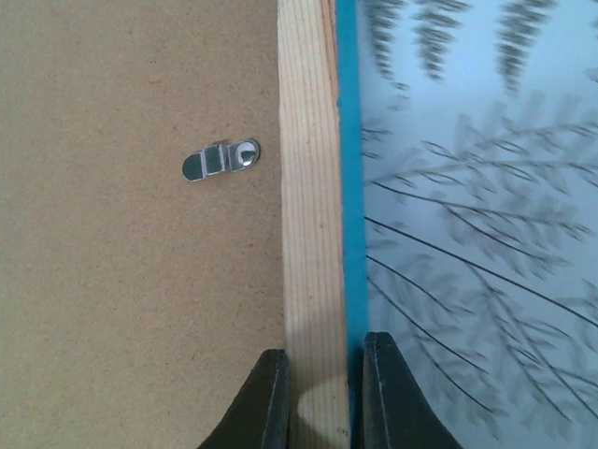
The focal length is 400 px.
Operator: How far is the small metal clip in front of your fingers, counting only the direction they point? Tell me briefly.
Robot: Roughly 1.5 in ahead of the tips.
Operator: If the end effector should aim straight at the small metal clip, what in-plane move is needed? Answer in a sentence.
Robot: Move 1.0 in left and 1.6 in up.
